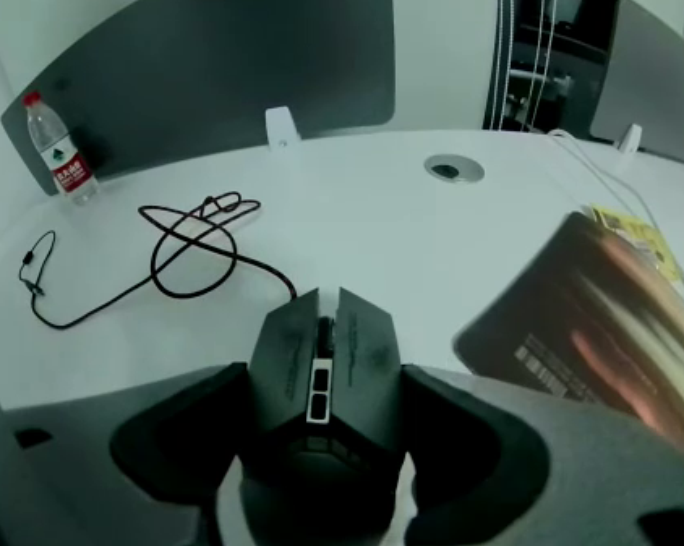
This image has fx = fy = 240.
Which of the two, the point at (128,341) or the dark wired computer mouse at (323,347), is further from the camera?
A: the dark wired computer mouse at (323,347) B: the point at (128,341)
B
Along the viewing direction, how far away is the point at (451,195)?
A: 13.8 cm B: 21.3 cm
B
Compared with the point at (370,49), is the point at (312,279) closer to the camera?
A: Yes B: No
A
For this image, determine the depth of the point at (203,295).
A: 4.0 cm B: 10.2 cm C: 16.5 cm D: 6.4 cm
C
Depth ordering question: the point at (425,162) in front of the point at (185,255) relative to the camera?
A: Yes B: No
B
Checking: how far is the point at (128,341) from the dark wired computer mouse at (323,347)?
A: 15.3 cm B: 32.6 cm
A
